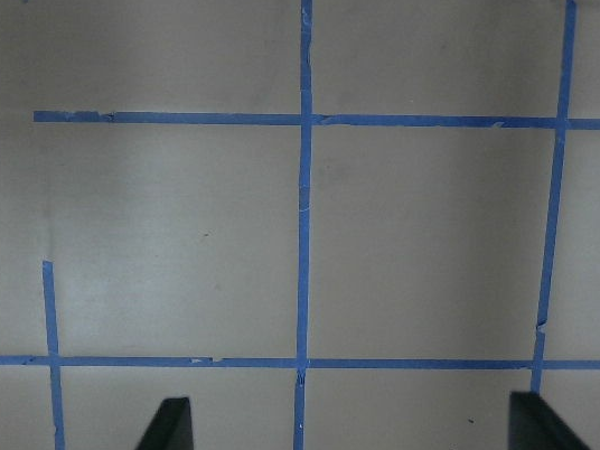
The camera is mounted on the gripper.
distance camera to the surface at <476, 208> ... 491 mm
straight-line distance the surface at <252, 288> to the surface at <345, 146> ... 163 mm
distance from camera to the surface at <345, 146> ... 482 mm
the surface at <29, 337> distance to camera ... 517 mm
